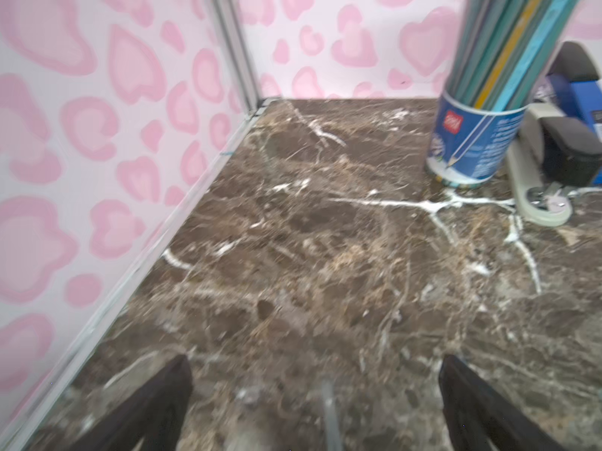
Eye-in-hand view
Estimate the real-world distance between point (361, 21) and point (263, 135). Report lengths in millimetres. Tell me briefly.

Roughly 202 mm.

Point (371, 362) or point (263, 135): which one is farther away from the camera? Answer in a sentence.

Point (263, 135) is further away.

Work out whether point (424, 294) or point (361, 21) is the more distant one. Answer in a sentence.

That would be point (361, 21).

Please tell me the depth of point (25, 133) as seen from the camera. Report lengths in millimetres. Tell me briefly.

Approximately 230 mm.

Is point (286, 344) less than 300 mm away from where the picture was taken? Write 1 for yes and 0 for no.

1

